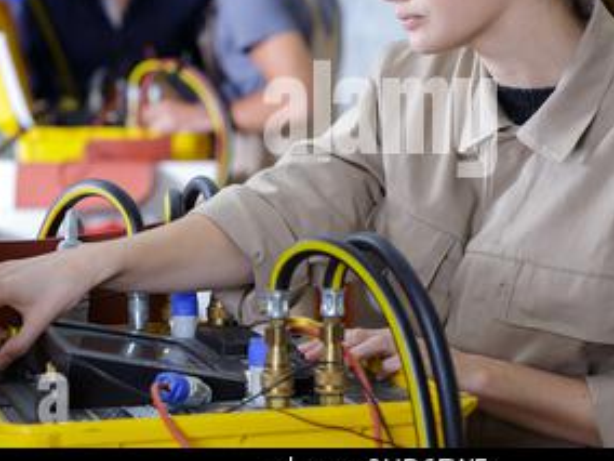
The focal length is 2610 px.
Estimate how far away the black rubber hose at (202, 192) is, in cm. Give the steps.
Endpoints: (182, 208), (217, 185)
Real size ≈ 4.8 cm
Size in the image = √((217 − 182)² + (208 − 185)²) = 42 px
Distance = focal length × real size / size in the image = 2610 × 4.8 / 42 = 298.3 cm
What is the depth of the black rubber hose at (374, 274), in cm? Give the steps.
Endpoints: (286, 249), (460, 445)
Real size ≈ 21.2 cm
Size in the image = √((460 − 286)² + (445 − 249)²) = 262 px
Distance = focal length × real size / size in the image = 2610 × 21.2 / 262 = 211.2 cm
